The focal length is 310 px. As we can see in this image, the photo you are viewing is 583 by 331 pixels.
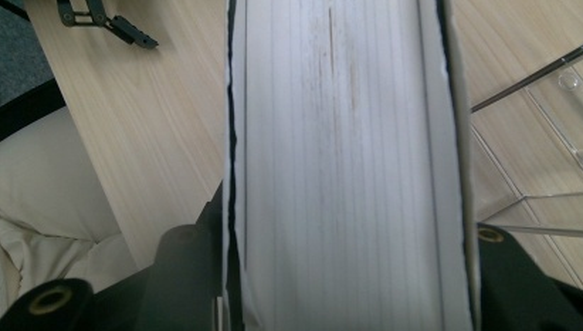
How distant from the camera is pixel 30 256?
31.6 centimetres

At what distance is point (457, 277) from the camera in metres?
0.061

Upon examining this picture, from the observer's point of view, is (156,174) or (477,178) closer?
(477,178)

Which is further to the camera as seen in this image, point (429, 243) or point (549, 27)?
point (549, 27)

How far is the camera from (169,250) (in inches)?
2.74

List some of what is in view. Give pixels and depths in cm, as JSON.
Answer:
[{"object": "book", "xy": [343, 158], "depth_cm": 6.5}, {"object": "rack", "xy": [549, 137], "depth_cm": 25.0}]

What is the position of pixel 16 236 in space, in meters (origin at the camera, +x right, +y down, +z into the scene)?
(-0.286, 0.074, 0.316)

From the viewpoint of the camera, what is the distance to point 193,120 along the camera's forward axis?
0.278 metres

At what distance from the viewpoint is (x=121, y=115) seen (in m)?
0.284

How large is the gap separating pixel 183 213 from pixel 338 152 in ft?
0.755

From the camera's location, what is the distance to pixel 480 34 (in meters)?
0.267

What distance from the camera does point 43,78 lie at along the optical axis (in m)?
1.021

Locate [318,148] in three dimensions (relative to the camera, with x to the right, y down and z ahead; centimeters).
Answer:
(0.6, -0.4, 6.5)

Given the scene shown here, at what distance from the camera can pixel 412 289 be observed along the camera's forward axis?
0.062m

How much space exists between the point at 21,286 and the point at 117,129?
0.190 meters

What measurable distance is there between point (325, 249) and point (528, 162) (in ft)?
0.857

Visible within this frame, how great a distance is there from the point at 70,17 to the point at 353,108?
27.2cm
